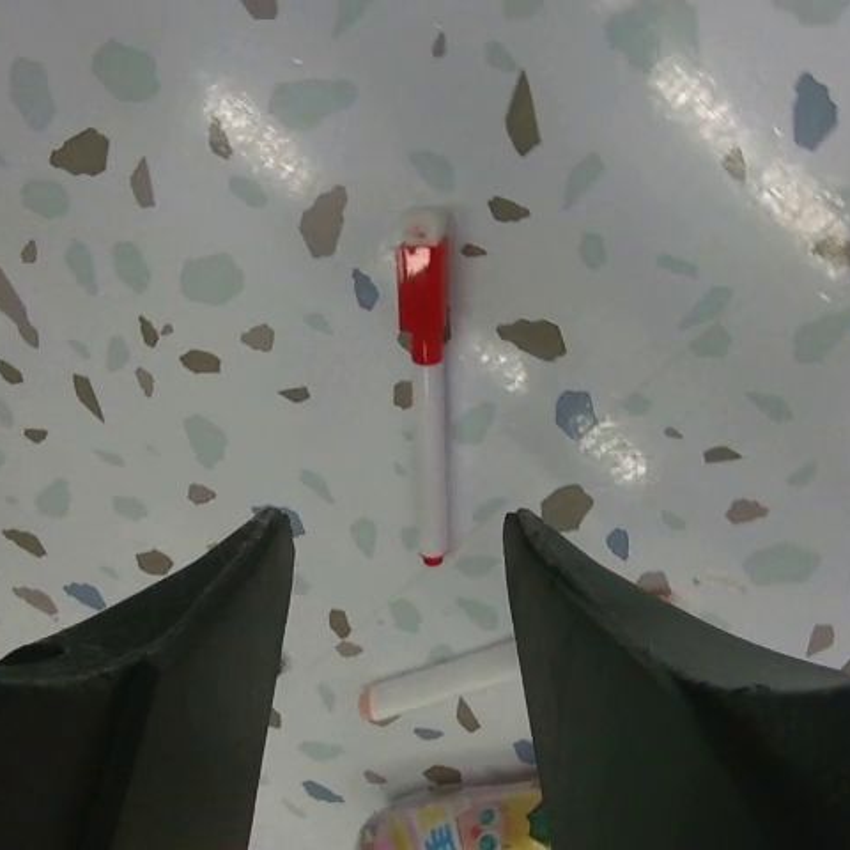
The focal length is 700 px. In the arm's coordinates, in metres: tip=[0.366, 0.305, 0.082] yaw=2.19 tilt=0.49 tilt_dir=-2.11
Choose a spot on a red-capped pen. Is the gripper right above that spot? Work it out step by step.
Red-capped pen: pixel (425, 381)
Going straight down, the gripper lands at: (443, 405)
Error right in the image ~ -0.006 m
Error up in the image ~ 0.008 m
Image right, in the arm's axes = (cos(yaw), sin(yaw)) = (cos(2.19), sin(2.19)) = (-0.580, 0.814)
Image up, in the arm's axes = (-sin(yaw), cos(yaw)) = (-0.814, -0.580)
Move = error right * image right + error up * image up = -0.006 * (-0.580, 0.814) + 0.008 * (-0.814, -0.580) = (-0.003, -0.010) m
Goal = tip + move = (0.366, 0.305) + (-0.003, -0.010) = (0.363, 0.295) m
Length of the move = sqrt((-0.003)**2 + (-0.010)**2) = 0.010 m
Lined up (within 0.02 m)? 0.010 < 0.02, so yes
